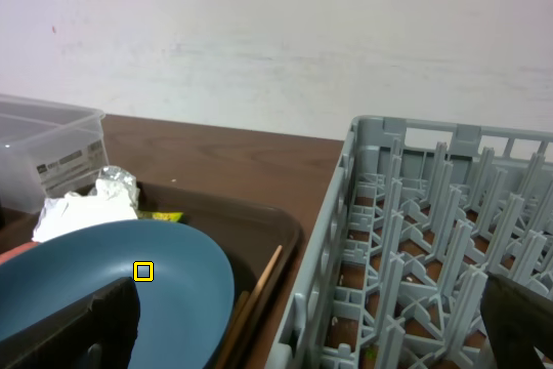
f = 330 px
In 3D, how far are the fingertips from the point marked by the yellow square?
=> About 27.5 centimeters straight-line.
